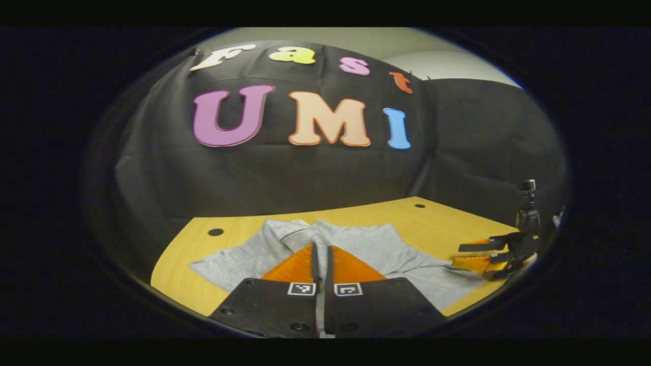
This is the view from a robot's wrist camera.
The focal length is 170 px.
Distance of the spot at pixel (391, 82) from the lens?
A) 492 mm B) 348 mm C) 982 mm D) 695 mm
D
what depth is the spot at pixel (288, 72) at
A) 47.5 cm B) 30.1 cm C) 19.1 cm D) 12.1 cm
A
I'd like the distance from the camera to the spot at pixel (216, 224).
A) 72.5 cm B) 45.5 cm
B
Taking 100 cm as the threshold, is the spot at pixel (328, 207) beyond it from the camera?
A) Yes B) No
B
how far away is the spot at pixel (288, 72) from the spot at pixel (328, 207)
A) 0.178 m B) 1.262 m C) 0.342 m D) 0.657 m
D
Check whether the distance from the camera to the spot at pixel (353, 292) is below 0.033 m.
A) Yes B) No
B
